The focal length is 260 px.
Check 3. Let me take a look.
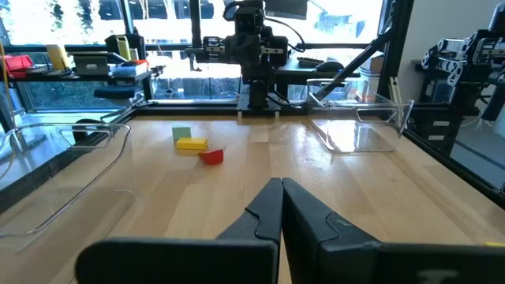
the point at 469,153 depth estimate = 2621 millimeters
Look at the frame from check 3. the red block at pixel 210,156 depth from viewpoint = 494 millimeters
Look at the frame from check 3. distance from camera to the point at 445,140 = 792 millimeters
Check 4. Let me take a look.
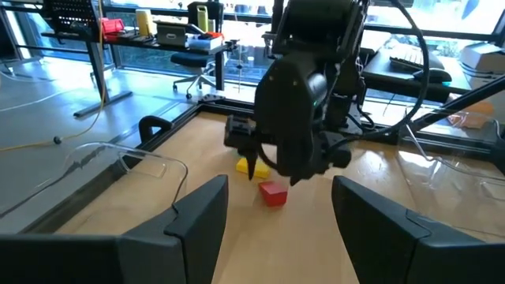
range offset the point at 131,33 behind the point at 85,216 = 1800 millimeters
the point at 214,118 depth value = 699 millimeters
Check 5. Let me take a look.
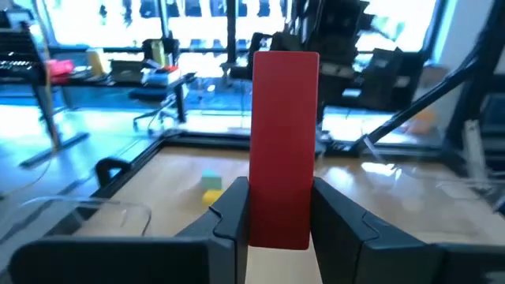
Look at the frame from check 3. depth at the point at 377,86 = 776 millimeters
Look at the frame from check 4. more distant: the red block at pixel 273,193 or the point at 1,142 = the point at 1,142
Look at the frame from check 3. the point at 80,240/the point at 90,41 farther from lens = the point at 90,41
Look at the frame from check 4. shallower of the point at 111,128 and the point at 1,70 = the point at 111,128
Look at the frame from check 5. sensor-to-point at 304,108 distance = 93 millimeters
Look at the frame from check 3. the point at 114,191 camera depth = 414 millimeters
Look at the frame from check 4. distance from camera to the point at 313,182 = 486 millimeters
